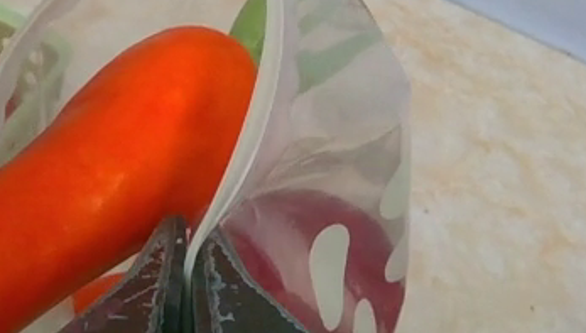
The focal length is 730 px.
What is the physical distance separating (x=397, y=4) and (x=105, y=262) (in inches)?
20.60

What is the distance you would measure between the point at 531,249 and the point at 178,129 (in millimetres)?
391

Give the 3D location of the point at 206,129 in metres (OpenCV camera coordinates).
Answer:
(-0.018, -0.008, 0.152)

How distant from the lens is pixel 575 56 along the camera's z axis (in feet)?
2.210

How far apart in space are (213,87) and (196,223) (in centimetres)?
2.9

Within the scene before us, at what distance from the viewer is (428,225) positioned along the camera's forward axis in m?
0.477

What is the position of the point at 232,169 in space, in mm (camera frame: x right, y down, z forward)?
(-13, 1, 148)

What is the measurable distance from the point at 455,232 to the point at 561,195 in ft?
0.336

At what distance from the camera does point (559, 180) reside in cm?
54.5

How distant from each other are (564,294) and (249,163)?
1.250 feet

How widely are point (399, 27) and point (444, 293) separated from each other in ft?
0.803

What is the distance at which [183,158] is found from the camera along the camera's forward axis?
0.148 metres

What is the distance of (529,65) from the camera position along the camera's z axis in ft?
2.050

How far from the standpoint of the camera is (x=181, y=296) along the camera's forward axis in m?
0.110

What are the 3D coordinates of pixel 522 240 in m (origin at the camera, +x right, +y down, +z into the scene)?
(0.147, 0.048, 0.495)

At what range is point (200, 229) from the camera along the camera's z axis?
0.442ft

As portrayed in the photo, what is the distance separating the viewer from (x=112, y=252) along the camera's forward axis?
14.2 centimetres

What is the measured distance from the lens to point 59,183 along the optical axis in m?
0.136
